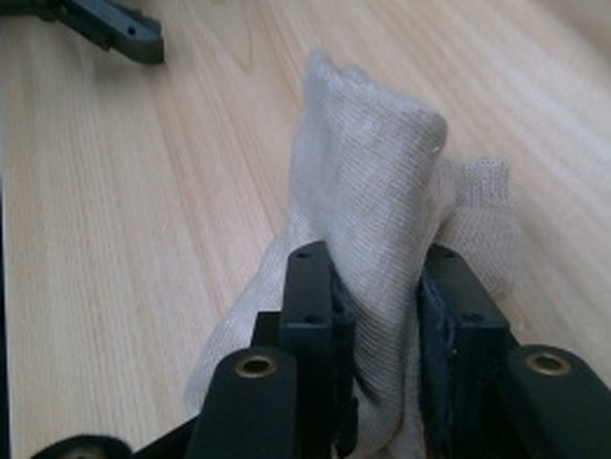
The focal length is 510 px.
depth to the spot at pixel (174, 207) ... 7.3 in
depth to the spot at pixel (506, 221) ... 4.3 in
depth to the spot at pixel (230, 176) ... 7.1 in
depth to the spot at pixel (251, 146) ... 7.2 in
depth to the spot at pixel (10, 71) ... 11.0 in
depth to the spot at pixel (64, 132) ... 9.2 in
